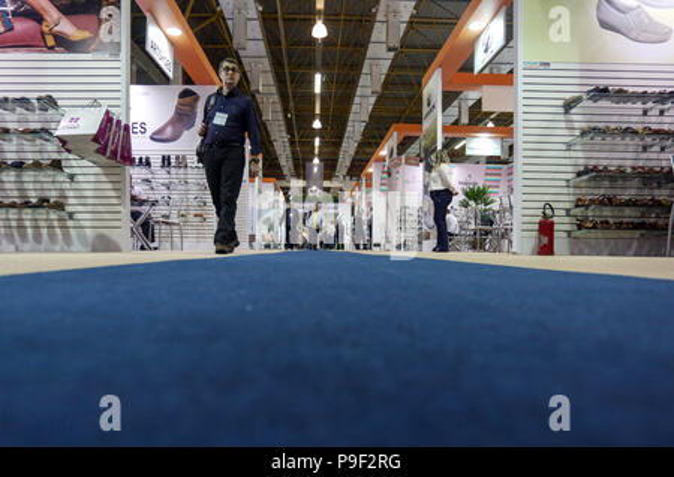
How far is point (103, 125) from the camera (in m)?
4.64
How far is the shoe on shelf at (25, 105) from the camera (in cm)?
513.7
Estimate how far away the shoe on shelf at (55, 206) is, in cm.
509.4
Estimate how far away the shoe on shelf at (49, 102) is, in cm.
517.2
